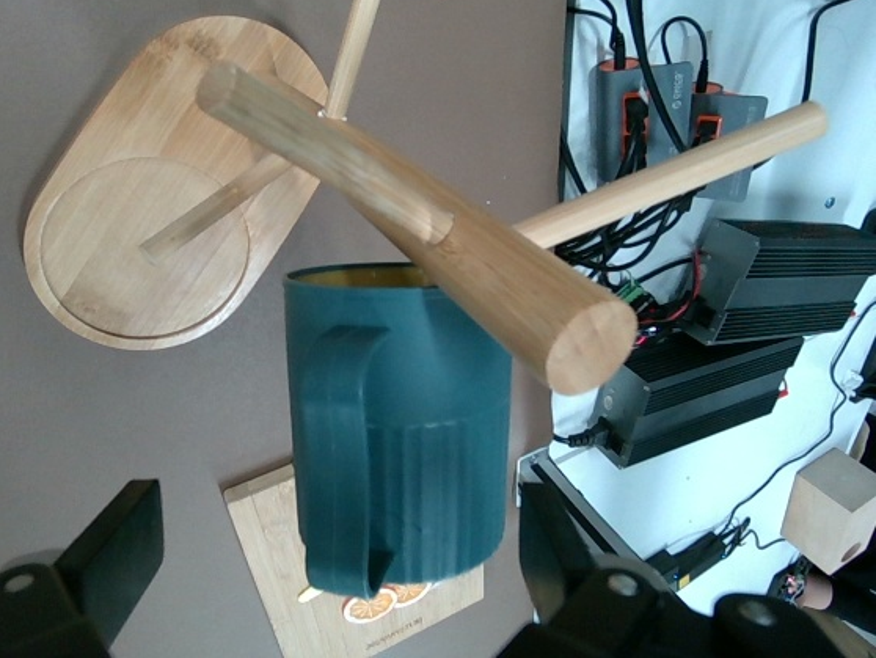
**Question:** Which is the far one, the cutting board @ (x=148, y=154) or the handle @ (x=333, y=457)? Answer in a sentence.
**Answer:** Between the cutting board @ (x=148, y=154) and the handle @ (x=333, y=457), the greater distance from the camera belongs to the cutting board.

**Question:** What length does the cup have (centimeters)? Answer in a sentence.
**Answer:** Physically, the cup is about 10.1 cm in length.

**Question:** What's the depth of the cup in this frame (centimeters)? Answer in a sentence.
**Answer:** The distance between the camera and the cup comes out to 17.4 cm.

